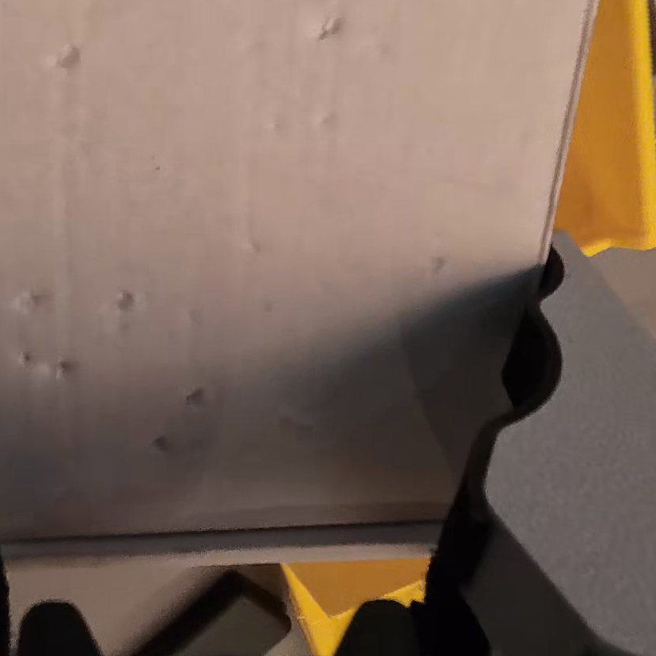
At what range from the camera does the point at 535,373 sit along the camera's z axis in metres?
0.103

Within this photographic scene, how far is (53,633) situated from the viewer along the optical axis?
0.191 ft

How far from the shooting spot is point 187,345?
106mm

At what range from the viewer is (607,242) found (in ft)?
0.805

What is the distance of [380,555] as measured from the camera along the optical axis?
133 millimetres

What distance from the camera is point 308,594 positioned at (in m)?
0.353

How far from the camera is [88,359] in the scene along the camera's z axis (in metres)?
0.102

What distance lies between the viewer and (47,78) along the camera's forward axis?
0.083 metres

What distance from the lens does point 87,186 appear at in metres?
0.090
